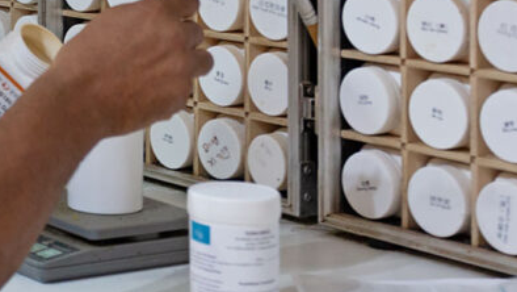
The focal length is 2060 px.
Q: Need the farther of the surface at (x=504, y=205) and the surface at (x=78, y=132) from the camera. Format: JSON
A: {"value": "surface at (x=504, y=205)"}
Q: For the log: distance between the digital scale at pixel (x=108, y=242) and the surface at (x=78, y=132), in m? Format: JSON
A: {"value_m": 0.34}
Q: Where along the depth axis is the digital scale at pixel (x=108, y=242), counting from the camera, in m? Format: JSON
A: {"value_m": 1.81}
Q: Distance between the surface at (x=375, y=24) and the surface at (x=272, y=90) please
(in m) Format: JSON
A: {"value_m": 0.15}
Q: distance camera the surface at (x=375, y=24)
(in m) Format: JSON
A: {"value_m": 1.85}
